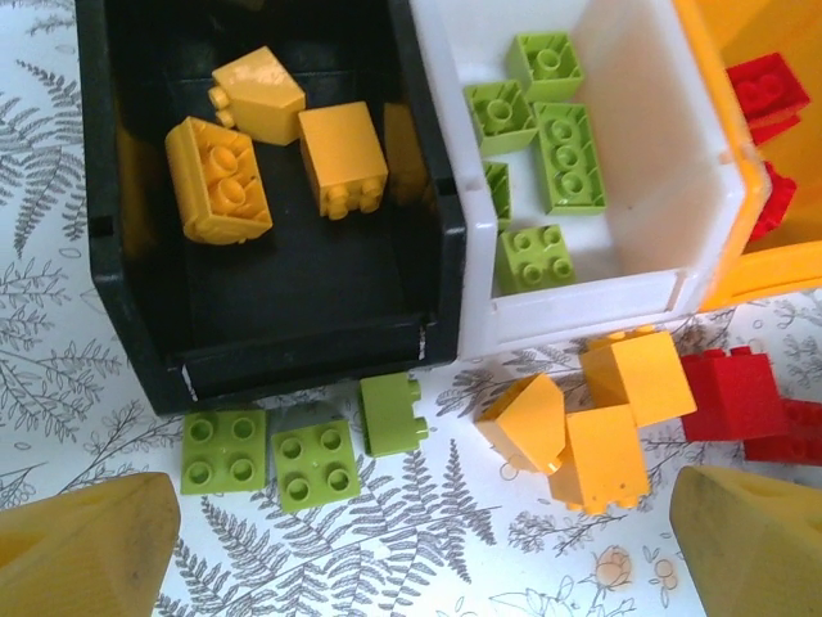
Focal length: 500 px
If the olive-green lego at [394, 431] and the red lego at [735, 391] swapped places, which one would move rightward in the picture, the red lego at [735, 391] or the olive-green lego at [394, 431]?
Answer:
The olive-green lego
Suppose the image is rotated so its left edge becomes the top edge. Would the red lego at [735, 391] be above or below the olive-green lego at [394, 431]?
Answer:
Below
